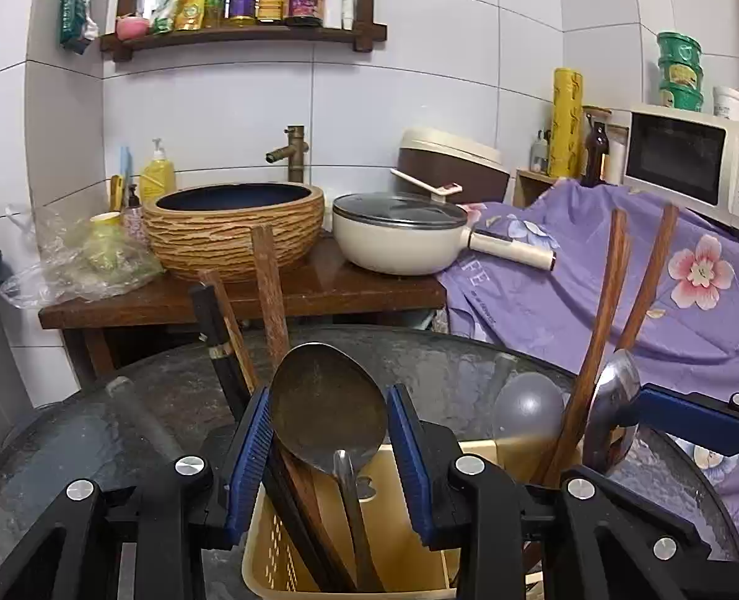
Input: Give me the depth of the surface at 358,352. In millimetres, please.
Output: Looks like 507 millimeters.
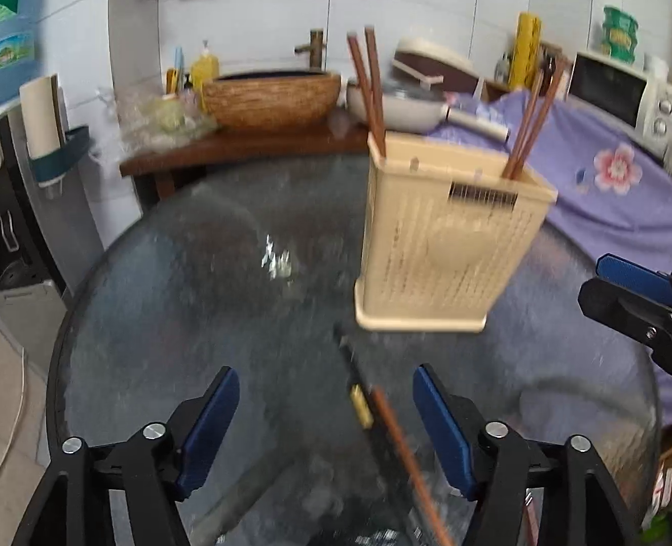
Input: Give me the depth of the surface at 531,65. In millimetres, please.
Output: Looks like 828 millimeters.
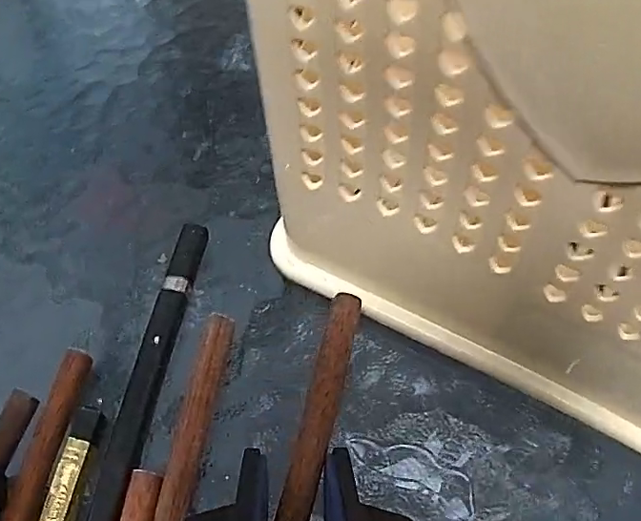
Input: Give me the depth of the surface at 405,442. In millimetres, please.
Output: Looks like 133 millimeters.
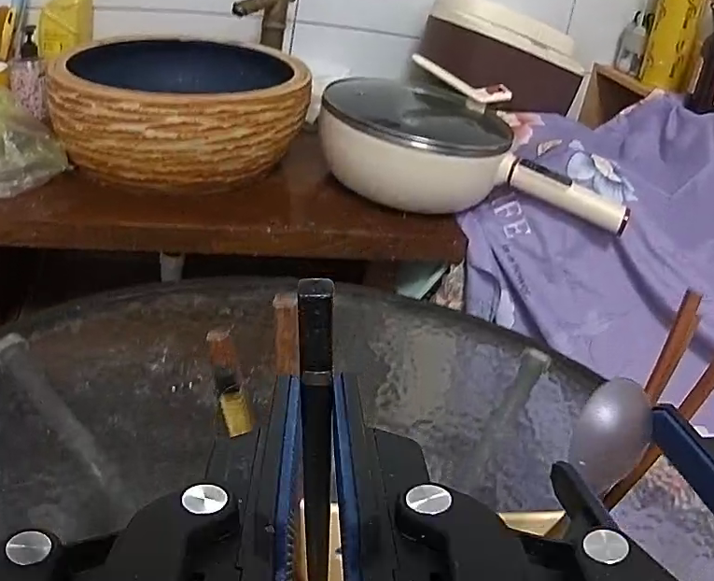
Input: Give me the depth of the surface at 28,181. In millimetres, please.
Output: Looks like 647 millimeters.
